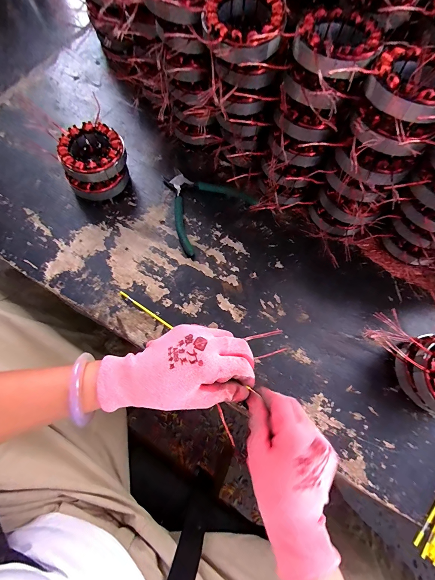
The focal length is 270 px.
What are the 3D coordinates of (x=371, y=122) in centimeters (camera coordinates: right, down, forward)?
(15.9, -17.3, 27.9)

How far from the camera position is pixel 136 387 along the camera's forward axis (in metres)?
0.250

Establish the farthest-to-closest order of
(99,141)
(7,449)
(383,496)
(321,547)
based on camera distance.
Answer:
(99,141) → (7,449) → (383,496) → (321,547)

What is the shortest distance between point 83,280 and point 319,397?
1.111 ft

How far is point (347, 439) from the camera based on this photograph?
308 mm

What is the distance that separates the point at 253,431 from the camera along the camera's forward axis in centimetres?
26.5

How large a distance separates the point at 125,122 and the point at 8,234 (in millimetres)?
268

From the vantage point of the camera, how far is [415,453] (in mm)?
305

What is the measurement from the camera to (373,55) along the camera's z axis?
0.865ft

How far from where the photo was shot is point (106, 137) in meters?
0.381

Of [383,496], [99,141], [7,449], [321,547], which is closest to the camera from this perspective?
[321,547]

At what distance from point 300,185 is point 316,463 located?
1.108 feet

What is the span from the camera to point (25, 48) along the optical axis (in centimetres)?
51.7

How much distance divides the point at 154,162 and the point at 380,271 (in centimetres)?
38.9

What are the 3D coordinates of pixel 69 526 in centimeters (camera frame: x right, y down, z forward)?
(-17.1, 27.4, 31.4)

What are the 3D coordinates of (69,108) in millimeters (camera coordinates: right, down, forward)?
(-259, -318, 473)

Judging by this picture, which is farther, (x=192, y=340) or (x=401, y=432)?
(x=401, y=432)

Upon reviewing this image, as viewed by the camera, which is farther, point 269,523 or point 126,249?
point 126,249

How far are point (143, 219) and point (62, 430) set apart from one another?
32.5cm

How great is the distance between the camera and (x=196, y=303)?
36.3cm

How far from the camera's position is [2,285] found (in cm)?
43.8

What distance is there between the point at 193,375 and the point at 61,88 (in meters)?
0.576

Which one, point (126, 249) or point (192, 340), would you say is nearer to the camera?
point (192, 340)
